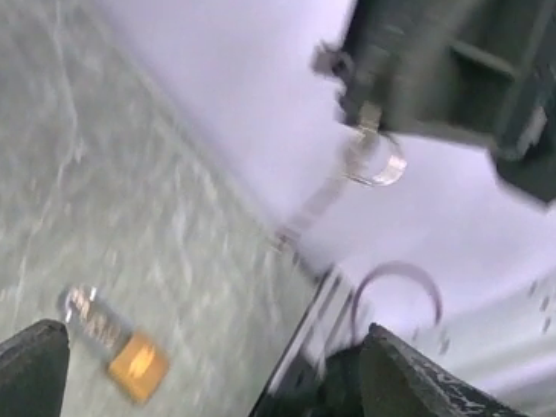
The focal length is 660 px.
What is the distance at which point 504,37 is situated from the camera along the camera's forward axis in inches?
8.06

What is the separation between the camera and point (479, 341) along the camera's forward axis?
592 mm

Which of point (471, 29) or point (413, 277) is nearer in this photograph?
point (471, 29)

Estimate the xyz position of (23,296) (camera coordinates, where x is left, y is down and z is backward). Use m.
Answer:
(0.218, 0.075, -0.546)

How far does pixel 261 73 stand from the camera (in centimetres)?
86.2

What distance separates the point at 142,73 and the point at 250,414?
45.6 centimetres

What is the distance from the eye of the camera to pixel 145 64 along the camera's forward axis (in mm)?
890

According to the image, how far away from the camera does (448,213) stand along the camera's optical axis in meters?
0.860

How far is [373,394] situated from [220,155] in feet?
2.536

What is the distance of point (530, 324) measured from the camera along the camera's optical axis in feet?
1.828

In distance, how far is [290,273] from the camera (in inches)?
34.07

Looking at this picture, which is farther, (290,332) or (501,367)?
(290,332)

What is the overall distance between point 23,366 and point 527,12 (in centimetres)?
17.1

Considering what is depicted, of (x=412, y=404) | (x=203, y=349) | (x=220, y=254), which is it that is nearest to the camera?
(x=412, y=404)

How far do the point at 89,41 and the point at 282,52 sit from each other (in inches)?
9.41

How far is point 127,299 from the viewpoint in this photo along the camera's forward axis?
2.072 ft

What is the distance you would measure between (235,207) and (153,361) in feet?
0.980

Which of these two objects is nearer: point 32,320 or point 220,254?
point 32,320

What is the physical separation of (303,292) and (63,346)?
0.734 metres

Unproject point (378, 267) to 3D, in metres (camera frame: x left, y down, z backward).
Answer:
(-0.139, 0.083, -0.928)

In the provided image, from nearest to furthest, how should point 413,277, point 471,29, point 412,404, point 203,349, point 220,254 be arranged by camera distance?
point 412,404, point 471,29, point 203,349, point 220,254, point 413,277

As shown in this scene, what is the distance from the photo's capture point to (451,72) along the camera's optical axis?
183mm

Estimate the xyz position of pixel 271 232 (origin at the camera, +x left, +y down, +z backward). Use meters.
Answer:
(0.009, 0.033, -0.889)
